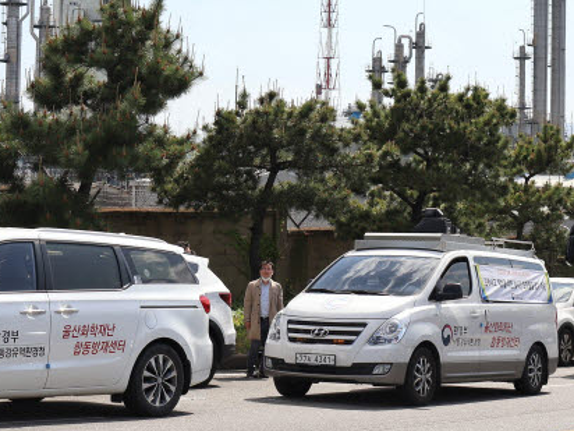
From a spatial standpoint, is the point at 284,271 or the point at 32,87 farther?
the point at 284,271

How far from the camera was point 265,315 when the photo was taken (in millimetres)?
21044

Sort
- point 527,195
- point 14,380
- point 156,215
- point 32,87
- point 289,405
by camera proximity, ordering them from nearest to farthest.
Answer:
1. point 14,380
2. point 289,405
3. point 32,87
4. point 156,215
5. point 527,195

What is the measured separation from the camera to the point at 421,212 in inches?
1214

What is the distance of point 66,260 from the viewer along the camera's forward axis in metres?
13.1

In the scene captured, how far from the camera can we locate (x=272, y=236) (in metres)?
30.2

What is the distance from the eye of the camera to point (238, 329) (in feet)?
86.4

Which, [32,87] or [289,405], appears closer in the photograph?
[289,405]

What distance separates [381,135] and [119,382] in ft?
59.0

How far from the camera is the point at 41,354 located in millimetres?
12540

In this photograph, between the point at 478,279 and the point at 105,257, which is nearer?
the point at 105,257

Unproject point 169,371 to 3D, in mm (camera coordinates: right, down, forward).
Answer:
(-1177, 1559, 13833)

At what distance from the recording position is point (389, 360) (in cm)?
1559

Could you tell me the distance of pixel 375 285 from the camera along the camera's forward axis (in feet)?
55.0

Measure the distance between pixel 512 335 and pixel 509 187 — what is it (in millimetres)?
13931

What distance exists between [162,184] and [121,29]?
3.33 metres

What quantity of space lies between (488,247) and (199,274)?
3.94 meters

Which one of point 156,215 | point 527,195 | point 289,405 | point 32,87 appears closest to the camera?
point 289,405

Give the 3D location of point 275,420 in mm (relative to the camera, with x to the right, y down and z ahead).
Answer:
(-114, 2039, 13759)

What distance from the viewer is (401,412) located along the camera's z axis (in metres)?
15.2

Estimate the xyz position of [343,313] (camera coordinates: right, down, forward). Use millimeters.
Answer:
(657, 1128, 15871)

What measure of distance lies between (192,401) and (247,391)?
1.90m

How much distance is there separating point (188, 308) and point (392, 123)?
55.9 ft
